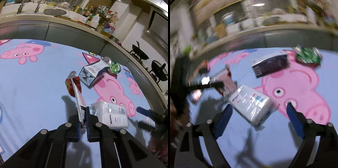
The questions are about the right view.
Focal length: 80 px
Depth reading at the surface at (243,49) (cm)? 78.1
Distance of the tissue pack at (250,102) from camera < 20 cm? yes
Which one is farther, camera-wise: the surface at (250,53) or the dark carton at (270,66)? surface at (250,53)
